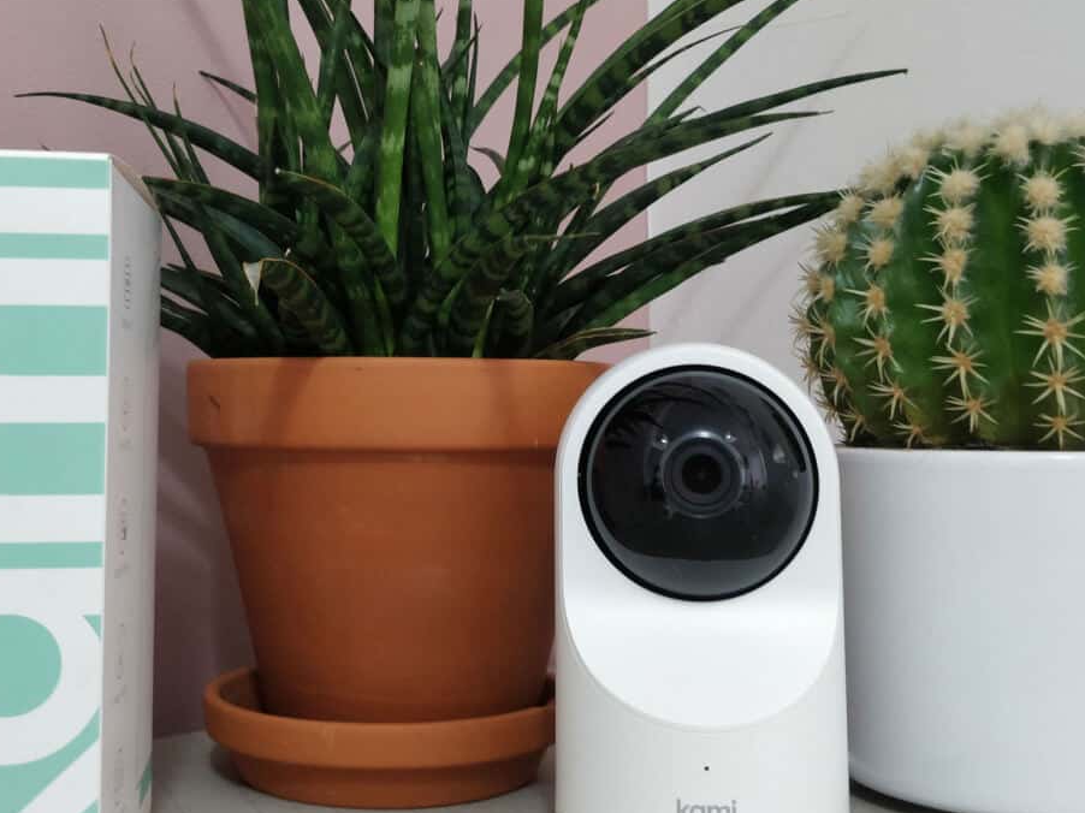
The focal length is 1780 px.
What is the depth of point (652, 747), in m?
0.37
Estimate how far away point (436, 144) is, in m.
0.43
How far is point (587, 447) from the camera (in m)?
0.39
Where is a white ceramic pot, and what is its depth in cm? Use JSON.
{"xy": [1057, 633], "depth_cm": 40.0}
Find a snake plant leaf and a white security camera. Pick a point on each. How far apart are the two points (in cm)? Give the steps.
Snake plant leaf: at (599, 176), depth ≈ 40.1 cm
White security camera: at (701, 621), depth ≈ 37.9 cm
Offset in the image plane ≈ 9.9 cm
Depth offset = 40.1 − 37.9 = 2.2 cm
Total distance = √(offset in the image plane² + depth offset²) = √(9.9² + 2.2²) = 10.1 cm
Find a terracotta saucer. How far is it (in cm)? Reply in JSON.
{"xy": [375, 753], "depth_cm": 41.5}
